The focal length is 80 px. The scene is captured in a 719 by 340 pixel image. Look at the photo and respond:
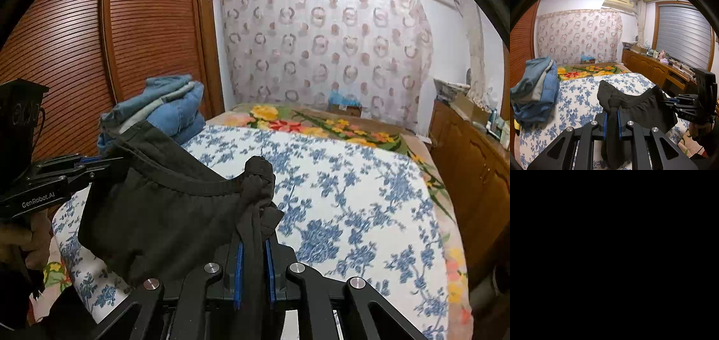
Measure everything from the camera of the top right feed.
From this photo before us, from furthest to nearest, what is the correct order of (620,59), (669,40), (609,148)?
(620,59)
(669,40)
(609,148)

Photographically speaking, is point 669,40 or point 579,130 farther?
point 669,40

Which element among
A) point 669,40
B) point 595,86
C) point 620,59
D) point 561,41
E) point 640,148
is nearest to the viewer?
point 640,148

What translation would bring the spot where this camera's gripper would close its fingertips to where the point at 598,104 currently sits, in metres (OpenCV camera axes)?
(-0.045, 0.021, 0.135)

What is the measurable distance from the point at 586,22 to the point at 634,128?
2.086 m

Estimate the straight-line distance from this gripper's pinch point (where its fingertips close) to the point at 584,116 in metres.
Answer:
0.129

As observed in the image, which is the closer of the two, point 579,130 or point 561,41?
point 579,130

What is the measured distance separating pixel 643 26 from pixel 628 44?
655 millimetres

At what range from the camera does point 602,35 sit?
5.373 feet

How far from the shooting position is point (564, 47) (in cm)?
148.4

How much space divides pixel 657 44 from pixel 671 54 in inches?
16.55

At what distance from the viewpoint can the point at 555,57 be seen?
4.948 ft

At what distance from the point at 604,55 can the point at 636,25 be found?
1.289m

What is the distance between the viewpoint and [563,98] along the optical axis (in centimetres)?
26.5

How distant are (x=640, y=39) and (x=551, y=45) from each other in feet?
7.128

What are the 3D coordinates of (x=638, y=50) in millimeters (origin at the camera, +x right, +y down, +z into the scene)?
(576, -823, 1544)

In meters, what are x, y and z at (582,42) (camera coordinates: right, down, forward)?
(-0.687, -1.064, 1.579)

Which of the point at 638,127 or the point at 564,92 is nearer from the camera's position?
the point at 638,127

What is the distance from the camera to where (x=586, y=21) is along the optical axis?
1.320 meters

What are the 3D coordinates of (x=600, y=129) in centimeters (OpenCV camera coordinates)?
(-1.1, 4.0, 7.0)

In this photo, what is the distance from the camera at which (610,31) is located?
164.2 cm

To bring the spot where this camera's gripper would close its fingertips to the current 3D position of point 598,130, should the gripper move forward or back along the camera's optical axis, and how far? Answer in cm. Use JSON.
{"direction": "back", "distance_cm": 6.1}

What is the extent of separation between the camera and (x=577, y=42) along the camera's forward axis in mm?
1535

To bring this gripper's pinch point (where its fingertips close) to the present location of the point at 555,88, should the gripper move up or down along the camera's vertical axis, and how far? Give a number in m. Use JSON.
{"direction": "up", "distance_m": 0.034}

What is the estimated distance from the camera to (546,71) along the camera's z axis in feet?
0.635

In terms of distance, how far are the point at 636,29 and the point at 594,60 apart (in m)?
1.502

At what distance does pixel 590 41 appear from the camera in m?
1.630
